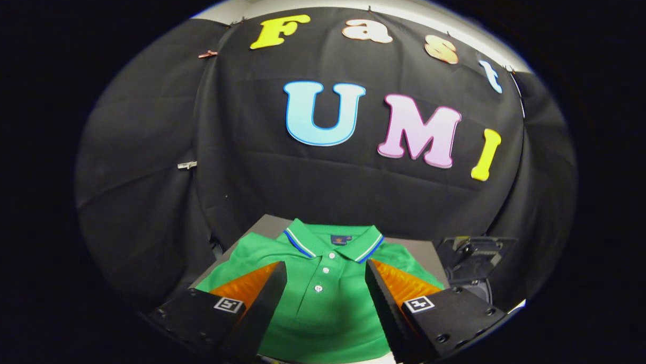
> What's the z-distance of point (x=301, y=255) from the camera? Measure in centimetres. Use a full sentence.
The photo places point (x=301, y=255) at a depth of 21.2 cm.
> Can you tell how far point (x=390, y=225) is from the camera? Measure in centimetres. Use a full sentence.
The distance between the camera and point (x=390, y=225) comes out to 77.5 cm.
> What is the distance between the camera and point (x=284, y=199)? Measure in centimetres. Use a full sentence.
Point (x=284, y=199) is at a depth of 77.1 cm.
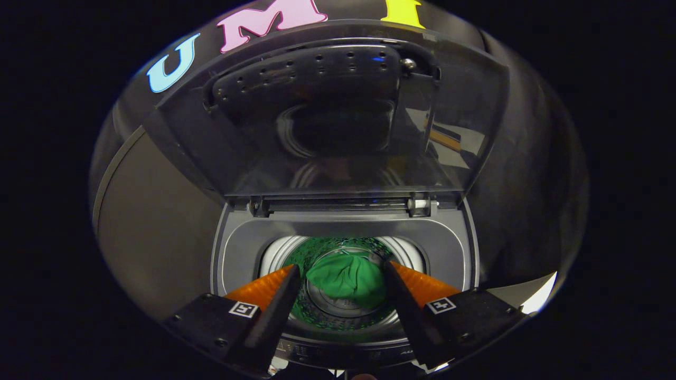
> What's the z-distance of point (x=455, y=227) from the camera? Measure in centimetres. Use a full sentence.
The photo places point (x=455, y=227) at a depth of 18.9 cm.
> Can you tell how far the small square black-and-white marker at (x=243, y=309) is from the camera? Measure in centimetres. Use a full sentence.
The distance between the camera and the small square black-and-white marker at (x=243, y=309) comes out to 6.0 cm.
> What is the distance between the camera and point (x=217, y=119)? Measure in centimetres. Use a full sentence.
Point (x=217, y=119) is at a depth of 11.3 cm.
